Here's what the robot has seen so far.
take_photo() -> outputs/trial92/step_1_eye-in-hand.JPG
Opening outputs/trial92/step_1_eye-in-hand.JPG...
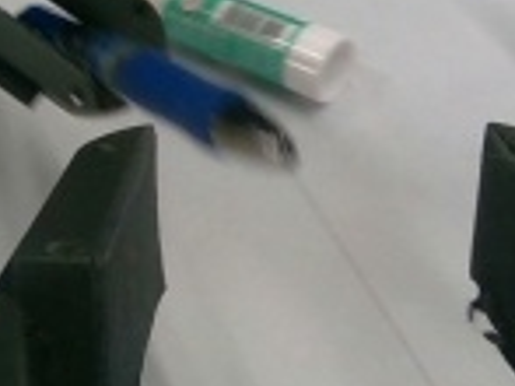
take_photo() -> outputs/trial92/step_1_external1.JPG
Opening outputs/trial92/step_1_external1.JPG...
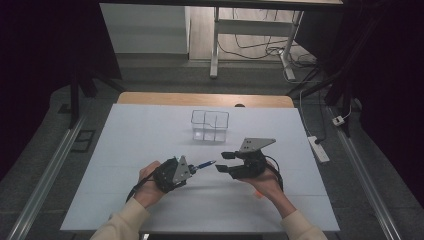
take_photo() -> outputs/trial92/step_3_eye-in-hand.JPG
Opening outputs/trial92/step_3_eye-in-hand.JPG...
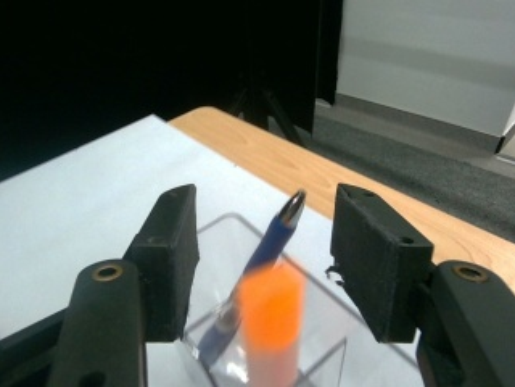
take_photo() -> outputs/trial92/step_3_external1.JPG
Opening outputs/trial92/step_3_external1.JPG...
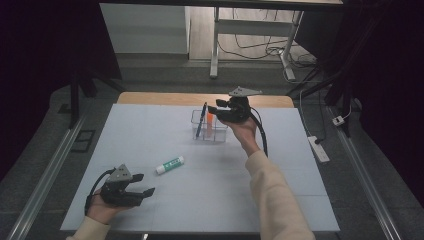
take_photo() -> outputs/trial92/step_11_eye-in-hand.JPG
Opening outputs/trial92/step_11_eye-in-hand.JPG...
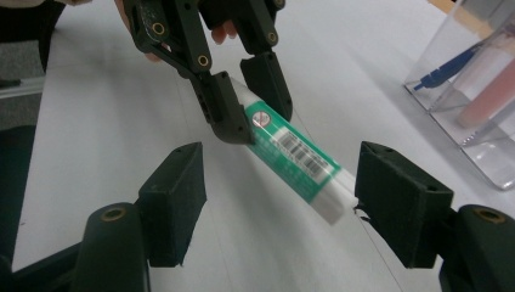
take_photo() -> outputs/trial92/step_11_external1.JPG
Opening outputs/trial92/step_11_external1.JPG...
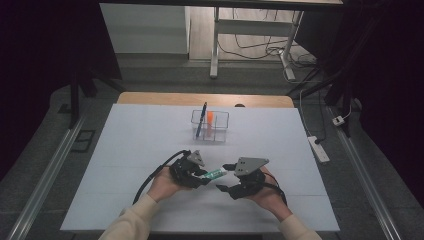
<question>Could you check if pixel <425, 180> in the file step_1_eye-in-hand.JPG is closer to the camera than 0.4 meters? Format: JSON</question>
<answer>{"value": true}</answer>
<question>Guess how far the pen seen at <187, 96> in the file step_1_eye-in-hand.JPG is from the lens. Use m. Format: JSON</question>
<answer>{"value_m": 0.136}</answer>
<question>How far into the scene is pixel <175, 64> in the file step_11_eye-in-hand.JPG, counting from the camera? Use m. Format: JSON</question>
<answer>{"value_m": 0.122}</answer>
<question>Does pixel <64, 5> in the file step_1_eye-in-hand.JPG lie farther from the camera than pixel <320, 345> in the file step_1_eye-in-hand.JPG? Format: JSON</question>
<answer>{"value": false}</answer>
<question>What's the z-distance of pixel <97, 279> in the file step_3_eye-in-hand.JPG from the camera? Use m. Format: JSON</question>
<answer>{"value_m": 0.063}</answer>
